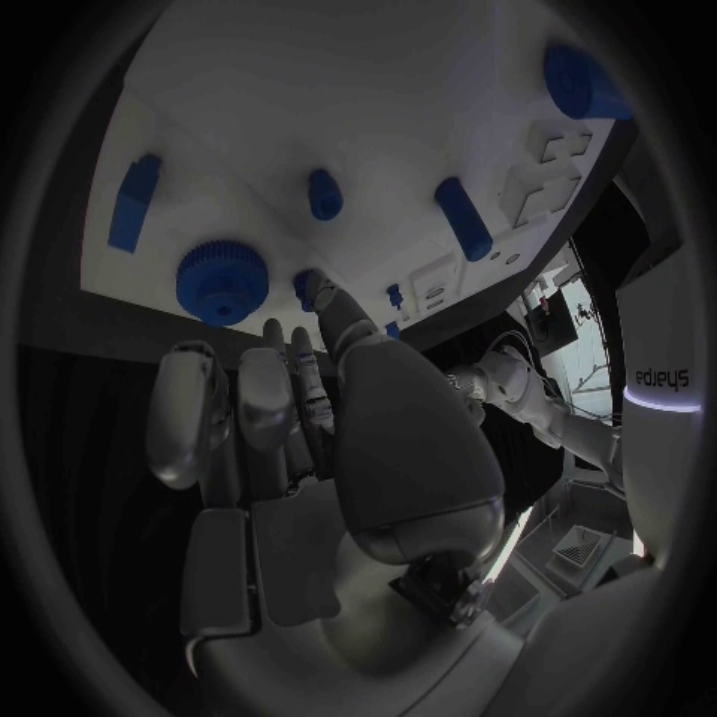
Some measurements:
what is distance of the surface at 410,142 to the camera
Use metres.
0.066
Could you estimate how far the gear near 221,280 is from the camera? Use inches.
3.8
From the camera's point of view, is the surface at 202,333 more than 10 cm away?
Yes
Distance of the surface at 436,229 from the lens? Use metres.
0.122
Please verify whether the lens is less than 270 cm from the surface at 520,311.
Yes
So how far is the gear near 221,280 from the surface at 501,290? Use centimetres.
48.7
